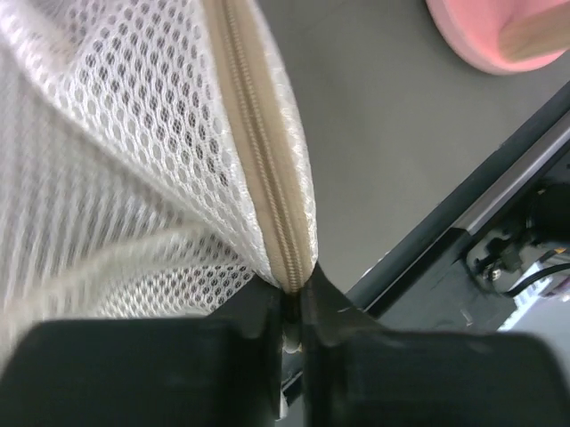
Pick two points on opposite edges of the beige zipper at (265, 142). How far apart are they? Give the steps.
True size ≈ 1.4 cm
Edges: (237, 150), (286, 137)
Size in pixels = √((286 - 237)² + (150 - 137)²) = 51 px
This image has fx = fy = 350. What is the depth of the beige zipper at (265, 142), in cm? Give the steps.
Depth = focal length × true size / size in pixels = 350 × 1.4 / 51 = 9.6 cm
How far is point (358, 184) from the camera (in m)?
0.276
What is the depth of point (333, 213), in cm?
27.3
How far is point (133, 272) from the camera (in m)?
0.188
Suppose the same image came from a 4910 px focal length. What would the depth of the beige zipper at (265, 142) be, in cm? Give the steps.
Depth = focal length × true size / size in pixels = 4910 × 1.4 / 51 = 134.8 cm
